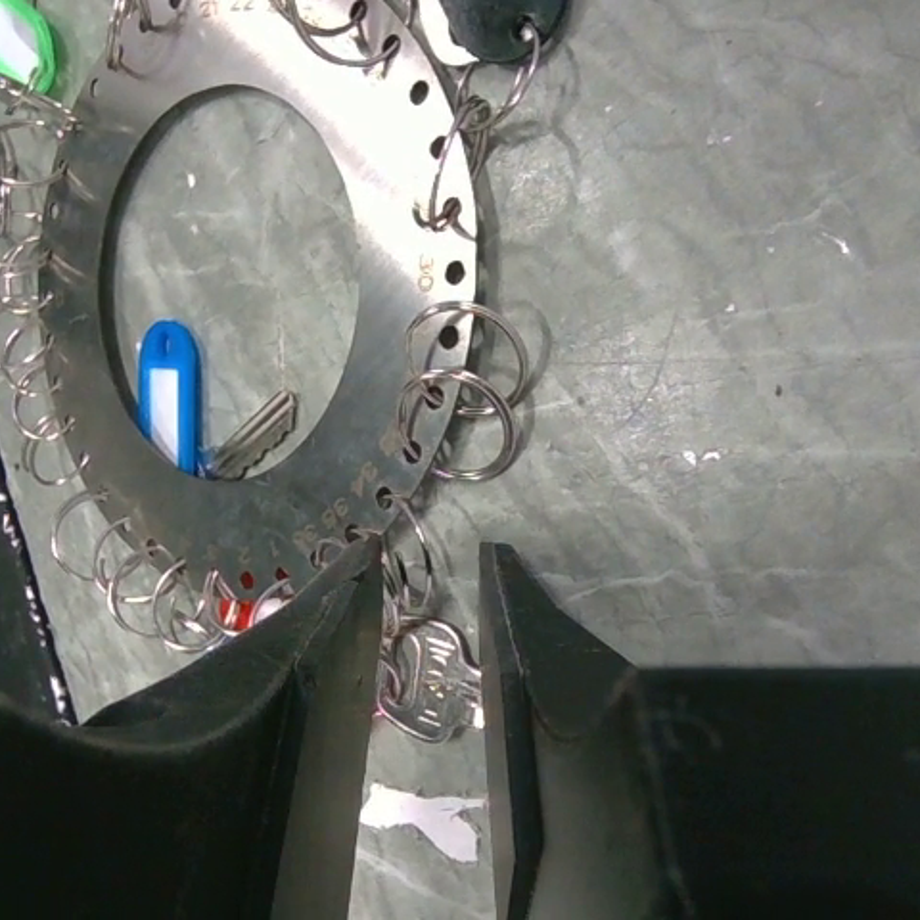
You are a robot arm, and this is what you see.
Which side of the green tag at (10, 46), left or right from the camera's view, is nearer to the blue-tagged key at (169, 353) for a hand to reach in?

Right

With the camera looking straight north, which compass direction, west or east, leads from the blue-tagged key at (169, 353) toward the green tag at (10, 46)?

West

If you cropped rows off the bottom of the photo one at a time, which of the blue-tagged key at (169, 353) or the green tag at (10, 46) would disappear first?

The blue-tagged key

